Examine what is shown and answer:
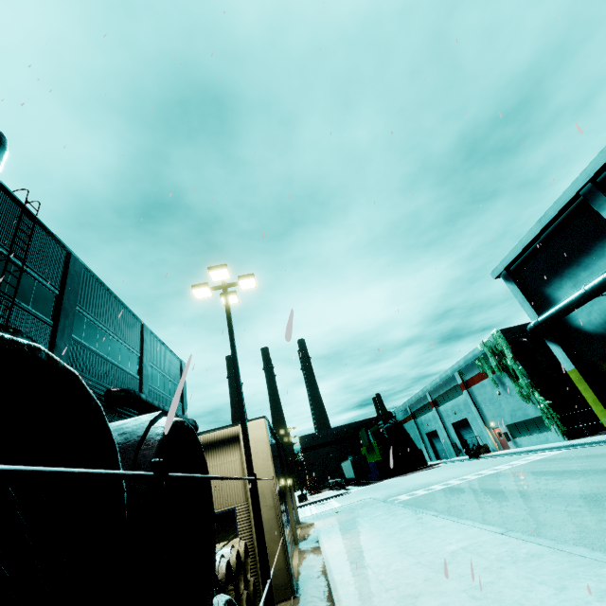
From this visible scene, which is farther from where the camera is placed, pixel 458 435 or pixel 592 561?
pixel 458 435

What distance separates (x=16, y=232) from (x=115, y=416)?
10.0m

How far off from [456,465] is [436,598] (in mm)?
36652

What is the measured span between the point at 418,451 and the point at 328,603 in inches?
1824

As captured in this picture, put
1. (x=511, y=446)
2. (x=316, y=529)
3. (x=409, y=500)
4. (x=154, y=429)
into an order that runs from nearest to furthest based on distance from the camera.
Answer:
1. (x=154, y=429)
2. (x=316, y=529)
3. (x=409, y=500)
4. (x=511, y=446)

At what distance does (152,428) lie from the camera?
2713 mm

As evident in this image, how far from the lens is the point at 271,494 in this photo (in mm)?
9938

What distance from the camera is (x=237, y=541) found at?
8.01 metres

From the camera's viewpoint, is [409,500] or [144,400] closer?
[144,400]

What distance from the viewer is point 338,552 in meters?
11.5

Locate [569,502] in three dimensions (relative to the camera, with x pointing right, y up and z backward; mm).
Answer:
(9422, -7046, -10711)

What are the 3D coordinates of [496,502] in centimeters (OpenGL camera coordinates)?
(868, -894, -1359)

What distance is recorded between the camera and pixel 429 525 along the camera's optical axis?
11641 mm

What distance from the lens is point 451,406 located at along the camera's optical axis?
44.3 m

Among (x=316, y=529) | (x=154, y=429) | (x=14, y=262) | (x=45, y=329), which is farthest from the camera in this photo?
(x=316, y=529)

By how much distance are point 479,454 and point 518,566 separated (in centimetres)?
3682

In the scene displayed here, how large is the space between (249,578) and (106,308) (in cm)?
1570

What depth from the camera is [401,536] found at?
445 inches

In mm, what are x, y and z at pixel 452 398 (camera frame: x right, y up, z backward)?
(21564, -13760, -43812)

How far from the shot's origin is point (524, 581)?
19.0 feet

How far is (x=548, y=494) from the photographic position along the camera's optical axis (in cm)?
1242

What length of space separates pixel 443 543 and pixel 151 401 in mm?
16272

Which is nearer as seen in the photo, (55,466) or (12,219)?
(55,466)
